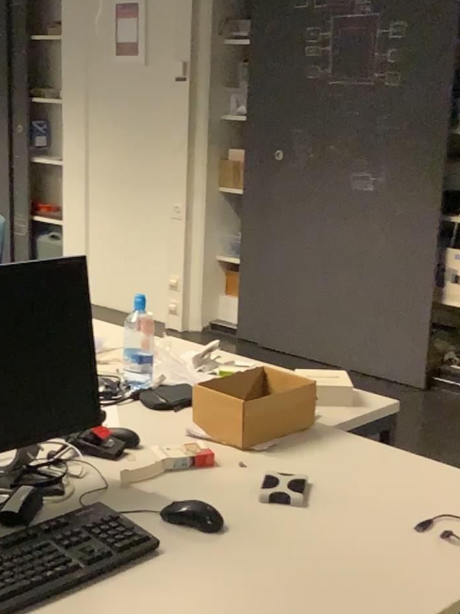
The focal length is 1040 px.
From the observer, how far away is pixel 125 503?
1.90m

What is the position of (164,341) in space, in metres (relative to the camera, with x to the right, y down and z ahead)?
(-0.18, 0.09, 2.75)

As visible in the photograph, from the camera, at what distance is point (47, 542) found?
5.46 feet

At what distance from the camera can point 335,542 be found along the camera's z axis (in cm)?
180

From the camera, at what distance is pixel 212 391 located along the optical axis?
2.32 m

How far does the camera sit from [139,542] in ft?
5.62

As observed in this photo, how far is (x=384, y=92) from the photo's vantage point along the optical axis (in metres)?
5.06

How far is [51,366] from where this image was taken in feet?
6.47

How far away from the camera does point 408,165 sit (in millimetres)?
5034

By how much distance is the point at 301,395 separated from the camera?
234 centimetres
